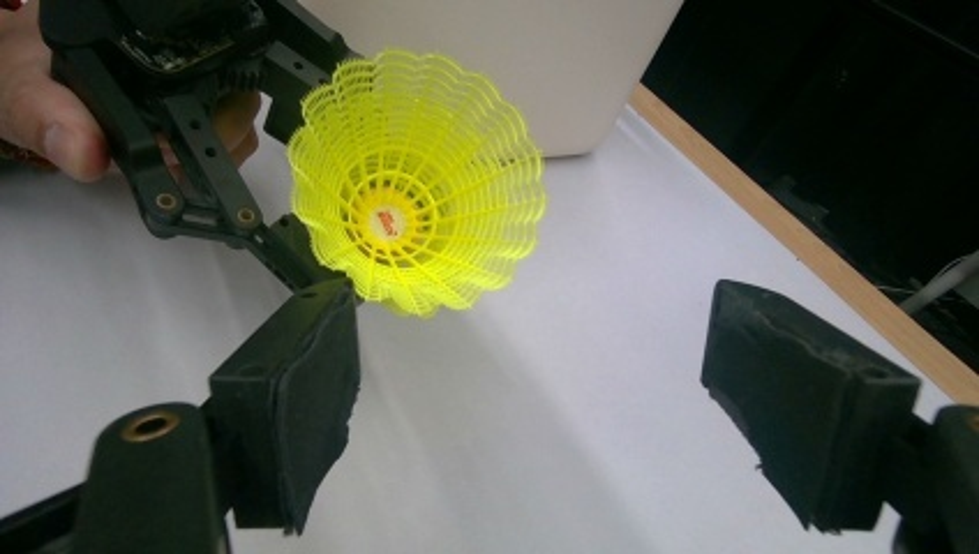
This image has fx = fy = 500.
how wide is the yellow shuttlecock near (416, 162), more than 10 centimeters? No
